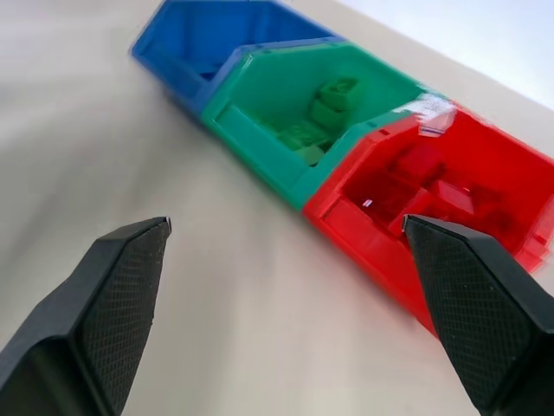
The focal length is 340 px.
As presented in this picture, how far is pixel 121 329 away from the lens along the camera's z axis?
6.9cm

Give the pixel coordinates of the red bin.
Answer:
[433,191]

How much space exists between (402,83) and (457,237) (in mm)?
278

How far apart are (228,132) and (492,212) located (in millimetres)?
220

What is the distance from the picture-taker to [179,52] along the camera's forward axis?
0.35 meters

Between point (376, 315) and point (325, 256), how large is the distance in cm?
5.0

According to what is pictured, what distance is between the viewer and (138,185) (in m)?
0.25

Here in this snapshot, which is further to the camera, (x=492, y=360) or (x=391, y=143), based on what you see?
(x=391, y=143)

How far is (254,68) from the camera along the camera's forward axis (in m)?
0.27

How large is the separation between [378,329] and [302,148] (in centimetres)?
14.5

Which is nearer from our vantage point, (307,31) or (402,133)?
(402,133)

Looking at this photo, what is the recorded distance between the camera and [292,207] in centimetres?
26.3

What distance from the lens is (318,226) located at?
23.1 cm

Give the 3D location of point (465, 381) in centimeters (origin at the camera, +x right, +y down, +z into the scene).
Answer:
(4.2, 3.8, 7.3)

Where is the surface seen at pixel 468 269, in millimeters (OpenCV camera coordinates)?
(41, 13, 71)

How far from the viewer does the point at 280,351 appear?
0.600 ft

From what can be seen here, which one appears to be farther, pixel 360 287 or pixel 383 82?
pixel 383 82

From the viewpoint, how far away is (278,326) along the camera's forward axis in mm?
193
